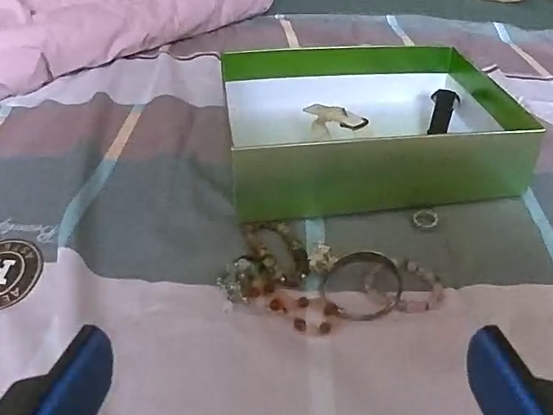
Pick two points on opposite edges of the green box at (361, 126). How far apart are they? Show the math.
Physical size ≈ 29.6 cm
Opposite edges: (231, 138), (527, 113)
Size in the image = √((527 − 231)² + (138 − 113)²) = 297 px
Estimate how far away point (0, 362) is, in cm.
28.7
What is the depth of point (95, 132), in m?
0.511
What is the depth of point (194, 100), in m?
0.584
